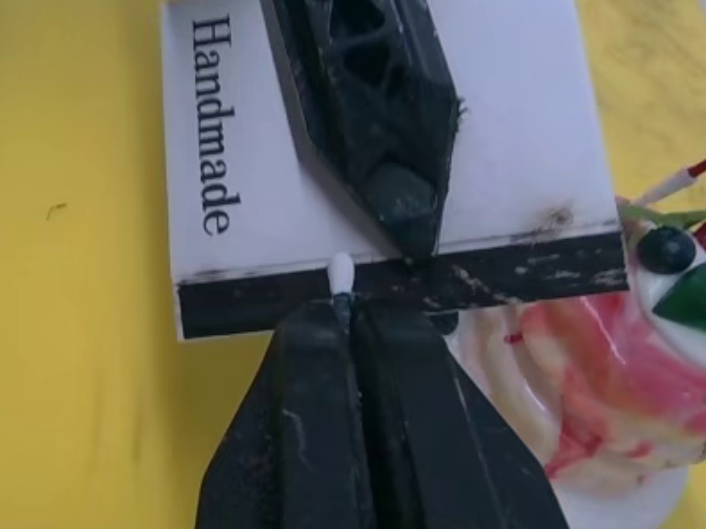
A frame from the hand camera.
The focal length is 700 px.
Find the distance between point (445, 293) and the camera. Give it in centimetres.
Close to 12.8 centimetres.

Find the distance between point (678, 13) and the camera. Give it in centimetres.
Close to 50.7 centimetres.

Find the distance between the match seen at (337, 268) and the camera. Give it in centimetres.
Close to 11.5 centimetres.

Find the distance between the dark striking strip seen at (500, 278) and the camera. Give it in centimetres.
Close to 12.8 centimetres.

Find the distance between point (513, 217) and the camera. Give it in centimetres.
Close to 12.8 centimetres.

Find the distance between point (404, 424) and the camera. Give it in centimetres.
Close to 6.9 centimetres.

